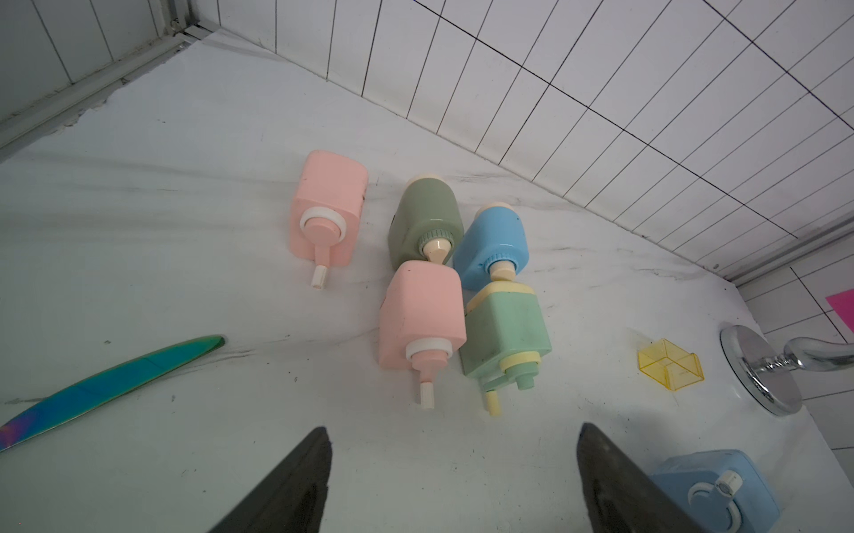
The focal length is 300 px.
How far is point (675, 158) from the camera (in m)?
0.529
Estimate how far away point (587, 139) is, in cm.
51.8
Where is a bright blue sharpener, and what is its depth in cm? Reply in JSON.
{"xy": [490, 254], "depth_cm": 29.9}
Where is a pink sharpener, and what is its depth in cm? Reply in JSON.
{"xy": [327, 202], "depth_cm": 23.5}
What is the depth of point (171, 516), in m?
0.169
